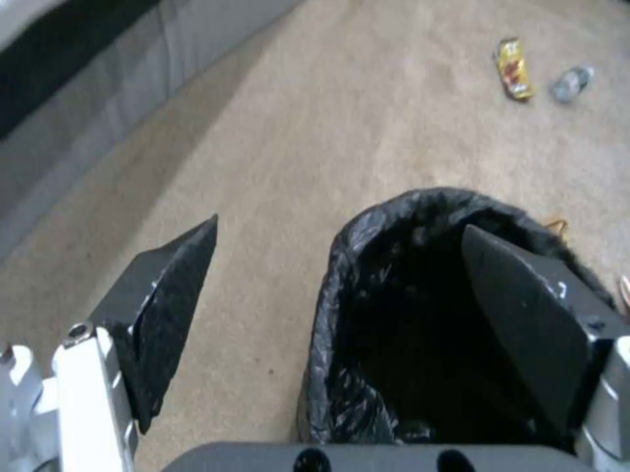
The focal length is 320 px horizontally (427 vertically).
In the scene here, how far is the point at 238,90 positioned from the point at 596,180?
86.1 centimetres

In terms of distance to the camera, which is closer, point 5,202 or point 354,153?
point 5,202

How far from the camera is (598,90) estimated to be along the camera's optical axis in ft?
3.171

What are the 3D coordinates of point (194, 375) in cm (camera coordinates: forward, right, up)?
(42.5, -16.3, -14.2)

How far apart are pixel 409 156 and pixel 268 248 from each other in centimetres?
34.9

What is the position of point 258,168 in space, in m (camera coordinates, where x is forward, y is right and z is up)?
(0.602, -0.108, 0.094)

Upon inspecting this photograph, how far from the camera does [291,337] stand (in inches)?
18.58

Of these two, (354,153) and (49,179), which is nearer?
(49,179)

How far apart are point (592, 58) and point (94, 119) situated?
1.405 metres

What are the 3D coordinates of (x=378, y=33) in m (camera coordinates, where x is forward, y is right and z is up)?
(0.880, 0.171, 0.417)

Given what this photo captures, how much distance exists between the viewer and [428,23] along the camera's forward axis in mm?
958

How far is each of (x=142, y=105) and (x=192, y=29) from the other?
0.150 m

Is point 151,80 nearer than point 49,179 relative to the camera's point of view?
No

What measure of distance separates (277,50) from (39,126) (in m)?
0.507

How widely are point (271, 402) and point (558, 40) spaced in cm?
126.9

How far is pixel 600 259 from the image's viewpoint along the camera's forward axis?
2.160 feet

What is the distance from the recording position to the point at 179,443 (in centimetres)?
39.1

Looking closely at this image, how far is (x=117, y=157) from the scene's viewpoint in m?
0.546

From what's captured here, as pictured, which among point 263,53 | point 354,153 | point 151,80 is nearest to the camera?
point 151,80

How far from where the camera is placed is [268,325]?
1.553ft

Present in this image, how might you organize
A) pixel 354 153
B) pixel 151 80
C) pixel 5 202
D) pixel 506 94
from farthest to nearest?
pixel 506 94 → pixel 354 153 → pixel 151 80 → pixel 5 202

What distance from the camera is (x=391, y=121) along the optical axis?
2.381 feet

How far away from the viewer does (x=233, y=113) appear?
653 millimetres
